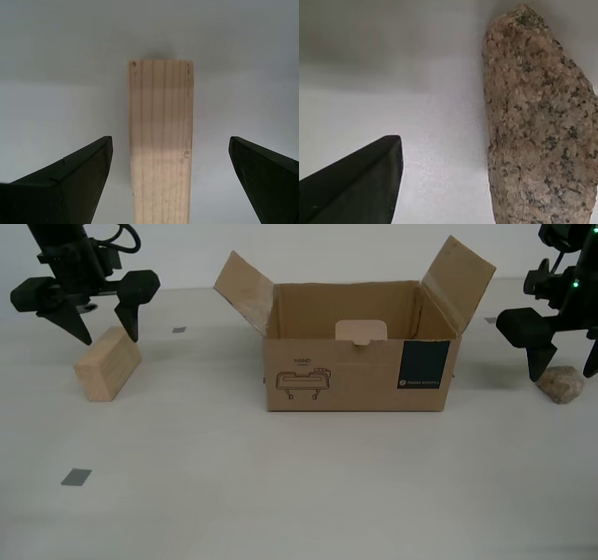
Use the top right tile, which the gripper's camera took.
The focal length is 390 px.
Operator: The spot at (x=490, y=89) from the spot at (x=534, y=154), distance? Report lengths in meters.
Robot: ~0.025 meters
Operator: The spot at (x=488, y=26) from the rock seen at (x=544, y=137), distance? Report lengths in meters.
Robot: ~0.042 meters
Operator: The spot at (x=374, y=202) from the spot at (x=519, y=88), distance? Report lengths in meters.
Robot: ~0.049 meters
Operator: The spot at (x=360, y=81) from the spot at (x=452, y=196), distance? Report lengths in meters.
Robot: ~0.054 meters
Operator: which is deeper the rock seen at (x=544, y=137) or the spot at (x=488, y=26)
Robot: The spot at (x=488, y=26) is further.
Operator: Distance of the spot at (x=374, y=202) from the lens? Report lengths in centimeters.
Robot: It's 9.1 centimeters away.
